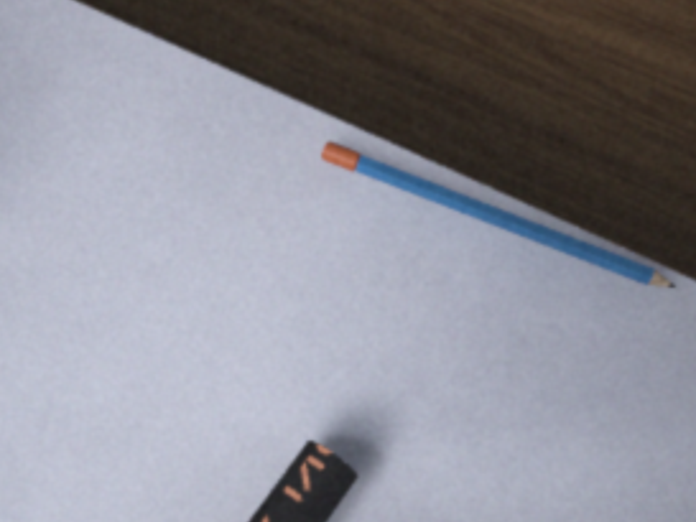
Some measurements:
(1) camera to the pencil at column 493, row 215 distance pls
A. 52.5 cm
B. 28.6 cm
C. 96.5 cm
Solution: B
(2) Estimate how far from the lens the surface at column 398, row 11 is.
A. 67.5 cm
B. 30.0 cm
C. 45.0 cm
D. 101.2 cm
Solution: A
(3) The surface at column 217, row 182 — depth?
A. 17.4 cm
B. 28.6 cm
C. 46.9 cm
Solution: B
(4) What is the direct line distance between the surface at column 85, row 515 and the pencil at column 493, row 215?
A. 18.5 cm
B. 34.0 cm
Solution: A
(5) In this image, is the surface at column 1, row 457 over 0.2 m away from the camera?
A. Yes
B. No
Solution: A
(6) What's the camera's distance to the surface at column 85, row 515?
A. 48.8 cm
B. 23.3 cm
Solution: B
